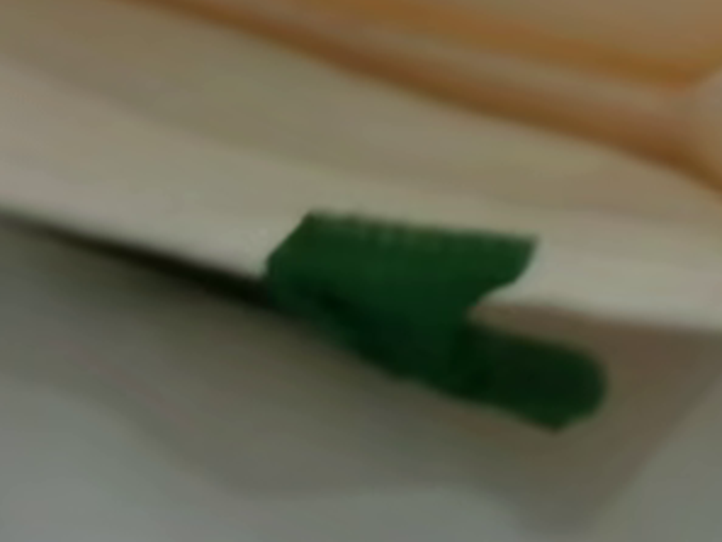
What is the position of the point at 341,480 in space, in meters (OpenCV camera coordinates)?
(-0.005, 0.046, 0.332)

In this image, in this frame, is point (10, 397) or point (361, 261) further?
point (10, 397)

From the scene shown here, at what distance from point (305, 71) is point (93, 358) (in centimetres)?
8.7

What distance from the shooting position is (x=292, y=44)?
0.380 meters

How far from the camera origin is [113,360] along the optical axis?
349mm

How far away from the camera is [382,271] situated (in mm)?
219

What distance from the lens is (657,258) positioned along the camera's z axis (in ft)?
0.817

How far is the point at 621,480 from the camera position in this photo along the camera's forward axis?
34.4cm

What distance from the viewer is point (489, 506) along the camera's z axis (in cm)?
33.3

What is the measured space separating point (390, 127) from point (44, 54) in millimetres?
80

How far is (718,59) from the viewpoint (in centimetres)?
35.9

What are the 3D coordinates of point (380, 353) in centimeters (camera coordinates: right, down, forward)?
(0.3, 1.2, 21.8)

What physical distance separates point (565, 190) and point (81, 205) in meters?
0.117

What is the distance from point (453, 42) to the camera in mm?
381

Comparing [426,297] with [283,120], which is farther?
[283,120]

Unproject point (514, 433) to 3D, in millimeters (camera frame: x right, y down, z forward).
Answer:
(35, 37, 350)

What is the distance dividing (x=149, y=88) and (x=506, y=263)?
124 millimetres

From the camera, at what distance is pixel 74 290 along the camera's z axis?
0.365m

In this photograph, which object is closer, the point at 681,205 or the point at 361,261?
the point at 361,261

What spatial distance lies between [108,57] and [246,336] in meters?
0.078

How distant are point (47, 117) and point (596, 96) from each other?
0.154 meters
